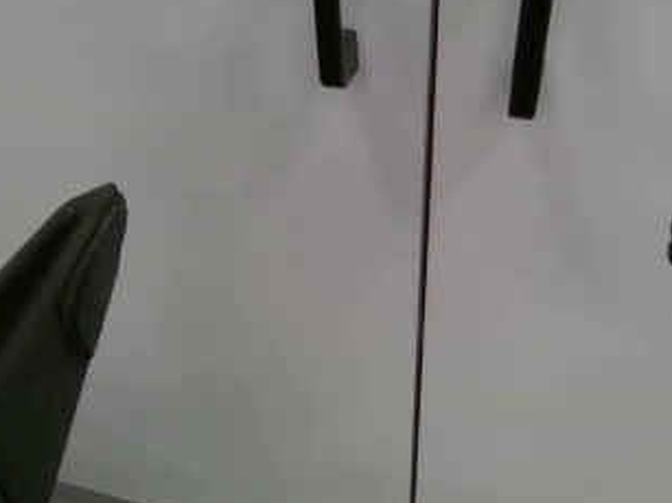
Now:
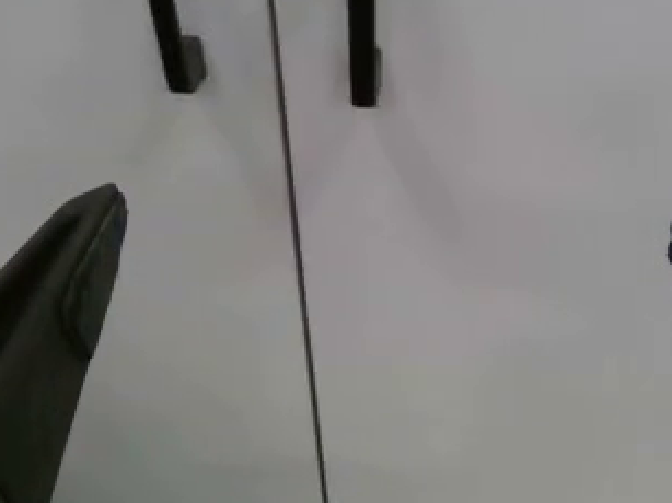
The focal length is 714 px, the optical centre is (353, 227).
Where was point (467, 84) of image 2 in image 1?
[634, 103]
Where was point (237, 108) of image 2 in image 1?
[384, 106]
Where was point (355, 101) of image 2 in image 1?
[512, 112]
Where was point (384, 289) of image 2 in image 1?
[508, 307]
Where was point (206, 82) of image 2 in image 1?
[357, 76]
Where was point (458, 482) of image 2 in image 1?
out of view
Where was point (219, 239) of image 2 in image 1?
[346, 237]
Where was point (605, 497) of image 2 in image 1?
out of view
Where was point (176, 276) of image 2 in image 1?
[296, 268]
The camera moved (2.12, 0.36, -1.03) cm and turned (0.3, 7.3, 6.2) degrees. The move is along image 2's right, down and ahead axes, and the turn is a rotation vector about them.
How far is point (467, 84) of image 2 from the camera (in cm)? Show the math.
In image 1: (634, 103)
Lens distortion: small
Without the rotation = (634, 103) rotated by (-0.3, -7.3, -6.2) degrees = (519, 88)
Disparity in x = 519 - 467 = 52 px
Pixels from centre = 519 - 353 = 166 px
Depth = (focal length · move right - pixels from centre · move ahead) / disparity = (714 · 2.12 - 166 · (-1.03)) / 52 = (1513.68 - (-170.98)) / 52 = 1684.66 / 52 = 32.4 cm
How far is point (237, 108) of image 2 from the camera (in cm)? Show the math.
In image 1: (384, 106)
Lens distortion: small
Without the rotation = (384, 106) rotated by (-0.3, -7.3, -6.2) degrees = (280, 112)
Disparity in x = 280 - 237 = 43 px
Pixels from centre = 280 - 353 = -73 px
Depth = (focal length · move right - pixels from centre · move ahead) / disparity = (714 · 2.12 - (-73) · (-1.03)) / 43 = (1513.68 - 75.19) / 43 = 1438.49 / 43 = 33.5 cm
